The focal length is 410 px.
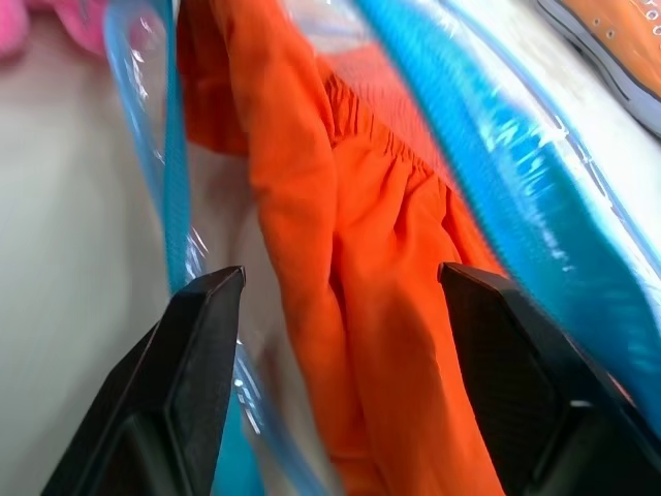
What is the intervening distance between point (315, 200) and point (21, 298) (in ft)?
0.272

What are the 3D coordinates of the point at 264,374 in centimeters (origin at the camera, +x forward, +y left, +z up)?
(11.6, 1.7, -3.6)

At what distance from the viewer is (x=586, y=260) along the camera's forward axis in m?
0.080

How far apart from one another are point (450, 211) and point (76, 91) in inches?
5.69

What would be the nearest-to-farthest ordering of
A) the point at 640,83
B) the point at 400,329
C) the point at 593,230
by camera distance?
the point at 593,230 < the point at 400,329 < the point at 640,83

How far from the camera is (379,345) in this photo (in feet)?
0.347

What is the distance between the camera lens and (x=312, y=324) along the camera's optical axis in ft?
0.333

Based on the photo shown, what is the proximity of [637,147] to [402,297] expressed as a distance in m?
0.436

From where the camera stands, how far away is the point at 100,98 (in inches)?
5.69

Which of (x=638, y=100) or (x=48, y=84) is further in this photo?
(x=638, y=100)

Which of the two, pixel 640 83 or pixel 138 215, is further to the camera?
pixel 640 83

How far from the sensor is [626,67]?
1.470 feet

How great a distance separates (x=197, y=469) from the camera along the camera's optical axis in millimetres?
66

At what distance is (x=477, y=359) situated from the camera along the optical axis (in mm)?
82

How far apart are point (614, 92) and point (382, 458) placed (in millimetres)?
541

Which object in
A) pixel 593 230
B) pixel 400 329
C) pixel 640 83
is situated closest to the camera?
pixel 593 230

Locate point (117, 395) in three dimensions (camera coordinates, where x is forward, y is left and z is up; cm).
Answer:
(6.0, 3.1, -2.2)

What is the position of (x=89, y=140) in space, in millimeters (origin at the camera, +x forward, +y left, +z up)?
(137, 80, 37)

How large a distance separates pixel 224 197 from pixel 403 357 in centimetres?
7.7

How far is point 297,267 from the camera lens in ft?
0.338

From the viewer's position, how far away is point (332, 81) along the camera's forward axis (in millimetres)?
157

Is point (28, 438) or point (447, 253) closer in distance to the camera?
point (28, 438)

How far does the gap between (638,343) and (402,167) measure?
0.102 metres
